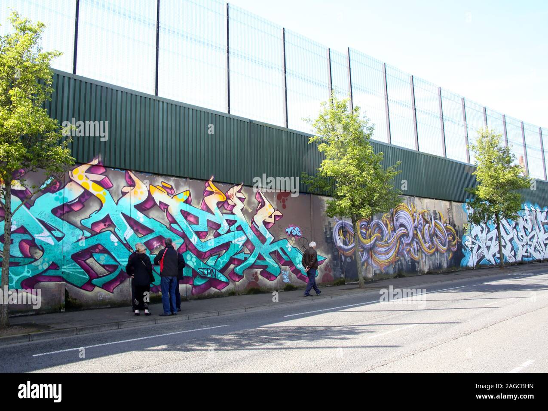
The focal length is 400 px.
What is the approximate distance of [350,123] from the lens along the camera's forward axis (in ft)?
54.1

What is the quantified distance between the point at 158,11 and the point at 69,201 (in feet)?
26.9

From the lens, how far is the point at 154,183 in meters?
13.5

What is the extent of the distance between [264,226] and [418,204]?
11.9 m

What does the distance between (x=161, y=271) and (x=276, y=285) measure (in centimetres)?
678

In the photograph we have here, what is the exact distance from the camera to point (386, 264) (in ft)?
70.1

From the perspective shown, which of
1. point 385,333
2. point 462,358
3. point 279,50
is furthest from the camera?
point 279,50

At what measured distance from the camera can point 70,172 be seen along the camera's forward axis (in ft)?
38.6

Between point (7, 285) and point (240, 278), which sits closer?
point (7, 285)

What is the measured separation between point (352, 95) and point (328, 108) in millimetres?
5519

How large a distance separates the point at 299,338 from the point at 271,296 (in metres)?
7.54

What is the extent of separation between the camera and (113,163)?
1267 cm

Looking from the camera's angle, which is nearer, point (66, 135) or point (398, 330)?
point (398, 330)

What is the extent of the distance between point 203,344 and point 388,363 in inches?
128

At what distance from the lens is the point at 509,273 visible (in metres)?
22.9

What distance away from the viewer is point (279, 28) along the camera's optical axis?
1901 centimetres

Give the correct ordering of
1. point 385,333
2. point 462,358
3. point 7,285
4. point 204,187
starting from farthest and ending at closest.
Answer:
1. point 204,187
2. point 7,285
3. point 385,333
4. point 462,358

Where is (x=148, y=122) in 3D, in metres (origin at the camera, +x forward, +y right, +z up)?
(13.70, -4.27, 2.84)

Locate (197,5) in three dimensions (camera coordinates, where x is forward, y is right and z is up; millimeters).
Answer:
(16437, -3117, 8179)

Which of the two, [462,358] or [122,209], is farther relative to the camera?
[122,209]

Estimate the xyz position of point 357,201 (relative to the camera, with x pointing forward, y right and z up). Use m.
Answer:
(16.03, 3.34, 0.15)

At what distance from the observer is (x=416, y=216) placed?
23616 millimetres
